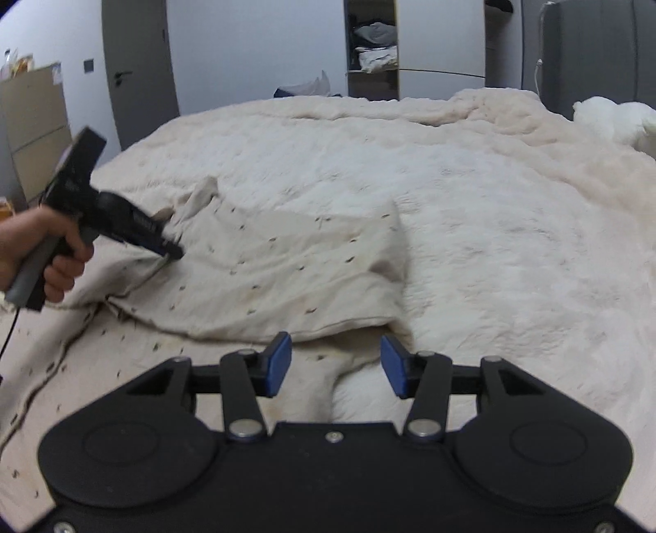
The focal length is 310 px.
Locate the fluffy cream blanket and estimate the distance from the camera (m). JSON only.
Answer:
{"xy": [492, 197], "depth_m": 0.423}

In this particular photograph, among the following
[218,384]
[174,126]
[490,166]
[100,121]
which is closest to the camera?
[218,384]

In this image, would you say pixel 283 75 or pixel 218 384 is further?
pixel 283 75

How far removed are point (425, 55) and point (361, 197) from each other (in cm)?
181.7

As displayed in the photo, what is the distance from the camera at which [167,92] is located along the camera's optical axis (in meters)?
2.160

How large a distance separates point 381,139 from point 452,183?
305 mm

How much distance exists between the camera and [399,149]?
62.8cm

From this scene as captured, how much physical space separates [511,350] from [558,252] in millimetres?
184

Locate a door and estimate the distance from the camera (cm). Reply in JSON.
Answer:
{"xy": [140, 62], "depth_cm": 171.1}

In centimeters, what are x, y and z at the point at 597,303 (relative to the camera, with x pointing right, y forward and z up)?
(27.8, 23.4, -3.3)

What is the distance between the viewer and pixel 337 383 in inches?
8.43

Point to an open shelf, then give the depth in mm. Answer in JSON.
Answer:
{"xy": [373, 85], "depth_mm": 1777}

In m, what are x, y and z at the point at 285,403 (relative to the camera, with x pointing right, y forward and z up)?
(-0.034, 0.194, -0.090)

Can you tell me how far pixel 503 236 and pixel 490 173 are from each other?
0.784 feet

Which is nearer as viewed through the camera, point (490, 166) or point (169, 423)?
point (169, 423)

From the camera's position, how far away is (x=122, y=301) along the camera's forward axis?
269mm

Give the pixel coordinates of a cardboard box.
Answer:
[33, 123]

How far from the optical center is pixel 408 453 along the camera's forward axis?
0.050m

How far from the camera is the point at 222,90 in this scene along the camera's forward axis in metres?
2.165

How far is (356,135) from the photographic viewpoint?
0.739 metres

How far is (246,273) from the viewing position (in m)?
0.299

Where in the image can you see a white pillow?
[615,119]
